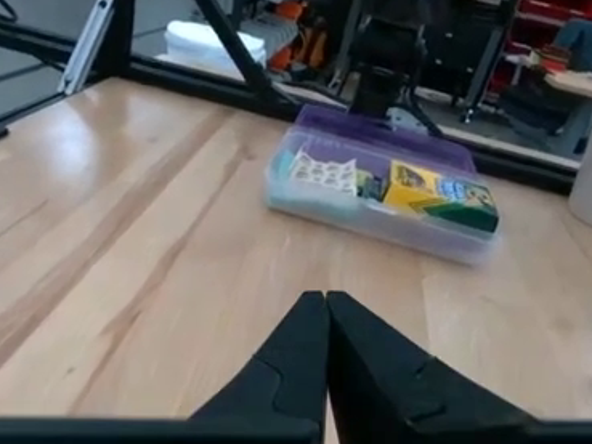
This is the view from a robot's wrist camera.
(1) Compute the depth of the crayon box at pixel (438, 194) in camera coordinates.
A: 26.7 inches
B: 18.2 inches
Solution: B
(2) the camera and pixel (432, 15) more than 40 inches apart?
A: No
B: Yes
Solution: A
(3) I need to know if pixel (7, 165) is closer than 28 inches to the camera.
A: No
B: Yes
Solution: B
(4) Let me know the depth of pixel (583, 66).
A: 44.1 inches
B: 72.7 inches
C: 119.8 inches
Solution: C
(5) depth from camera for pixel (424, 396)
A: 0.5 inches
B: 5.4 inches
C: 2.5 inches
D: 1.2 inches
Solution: C
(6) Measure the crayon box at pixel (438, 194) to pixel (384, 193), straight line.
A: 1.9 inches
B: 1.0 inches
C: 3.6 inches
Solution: A
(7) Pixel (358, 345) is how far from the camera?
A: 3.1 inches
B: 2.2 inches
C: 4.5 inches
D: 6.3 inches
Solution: A
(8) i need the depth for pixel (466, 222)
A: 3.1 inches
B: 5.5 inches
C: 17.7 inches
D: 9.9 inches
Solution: C
